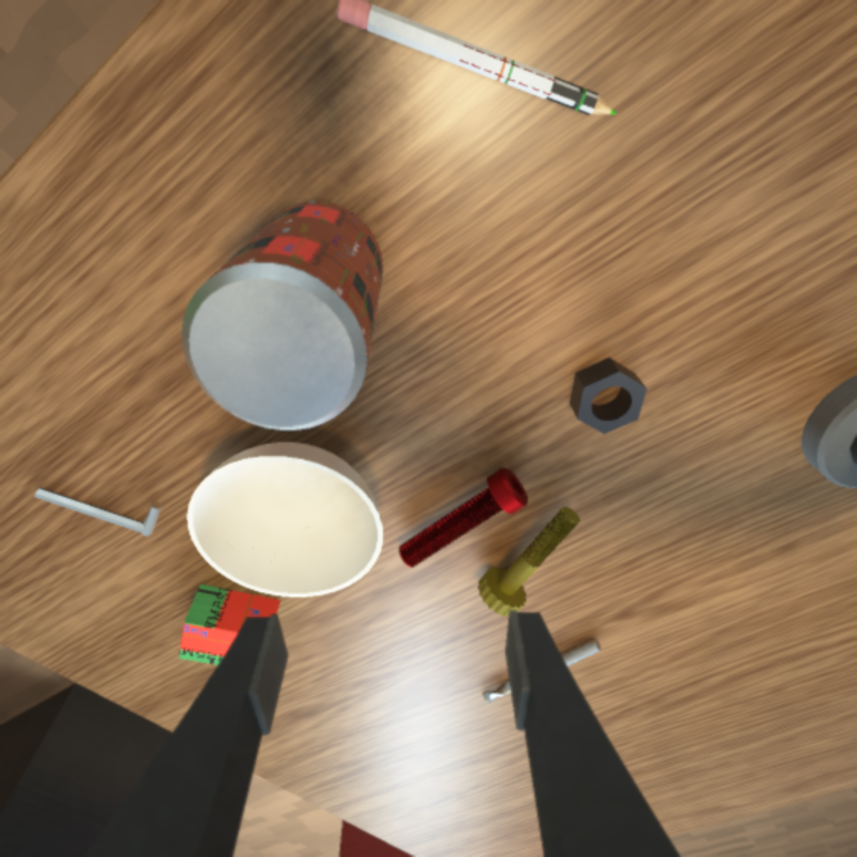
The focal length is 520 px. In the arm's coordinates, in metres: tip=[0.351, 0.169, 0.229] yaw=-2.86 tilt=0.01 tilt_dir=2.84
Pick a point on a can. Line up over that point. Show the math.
Can: at (288, 319)
Where the gripper would land: (407, 298)
Offset right in the picture ≈ -0.038 m
Offset up in the picture ≈ 0.035 m, after correcting for the viewing angle (in raw pixels, the point is below the landing spot)
Picture right, in the arm's axes = (cos(yaw), sin(yaw)) = (cos(-2.86), sin(-2.86)) = (-0.961, -0.278)
Picture up, in the arm's axes = (-sin(yaw), cos(yaw)) = (0.278, -0.961)
Move = offset right × picture right + offset up × picture up = -0.038 × (-0.961, -0.278) + 0.035 × (0.278, -0.961) = (0.046, -0.023) m
Target = tip + move = (0.351, 0.169) + (0.046, -0.023) = (0.397, 0.146) m
Length of the move = √(0.046² + (-0.023)²) = 0.051 m
Lined up already (within 0.02 m)? 0.051 ≥ 0.02, so no
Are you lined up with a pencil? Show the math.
Pencil: at (472, 57)
Where the gripper would land: (407, 298)
Offset right in the picture ≈ 0.033 m
Offset up in the picture ≈ 0.112 m
Picture right, in the arm's axes = (cos(yaw), sin(yaw)) = (cos(-2.86), sin(-2.86)) = (-0.961, -0.278)
Picture up, in the arm's axes = (-sin(yaw), cos(yaw)) = (0.278, -0.961)
Move = offset right × picture right + offset up × picture up = 0.033 × (-0.961, -0.278) + 0.112 × (0.278, -0.961) = (-0.001, -0.117) m
Target = tip + move = (0.351, 0.169) + (-0.001, -0.117) = (0.350, 0.052) m
Length of the move = √((-0.001)² + (-0.117)²) = 0.117 m
Lined up (within 0.02 m)? 0.117 ≥ 0.02, so no
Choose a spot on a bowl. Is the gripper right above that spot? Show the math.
Bowl: at (286, 521)
Where the gripper would land: (407, 298)
Offset right in the picture ≈ -0.095 m
Offset up in the picture ≈ -0.166 m
Picture right, in the arm's axes = (cos(yaw), sin(yaw)) = (cos(-2.86), sin(-2.86)) = (-0.961, -0.278)
Picture up, in the arm's axes = (-sin(yaw), cos(yaw)) = (0.278, -0.961)
Move = offset right × picture right + offset up × picture up = -0.095 × (-0.961, -0.278) + (-0.166) × (0.278, -0.961) = (0.045, 0.186) m
Target = tip + move = (0.351, 0.169) + (0.045, 0.186) = (0.396, 0.355) m
Length of the move = √(0.045² + 0.186²) = 0.191 m
Lined up (within 0.02 m)? 0.191 ≥ 0.02, so no
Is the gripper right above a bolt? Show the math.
Bolt: at (467, 516)
Where the gripper would land: (407, 298)
Offset right in the picture ≈ 0.036 m
Offset up in the picture ≈ -0.151 m
Picture right, in the arm's axes = (cos(yaw), sin(yaw)) = (cos(-2.86), sin(-2.86)) = (-0.961, -0.278)
Picture up, in the arm's axes = (-sin(yaw), cos(yaw)) = (0.278, -0.961)
Move = offset right × picture right + offset up × picture up = 0.036 × (-0.961, -0.278) + (-0.151) × (0.278, -0.961) = (-0.077, 0.135) m
Target = tip + move = (0.351, 0.169) + (-0.077, 0.135) = (0.274, 0.304) m
Length of the move = √((-0.077)² + 0.135²) = 0.155 m
Lined up (within 0.02 m)? 0.155 ≥ 0.02, so no
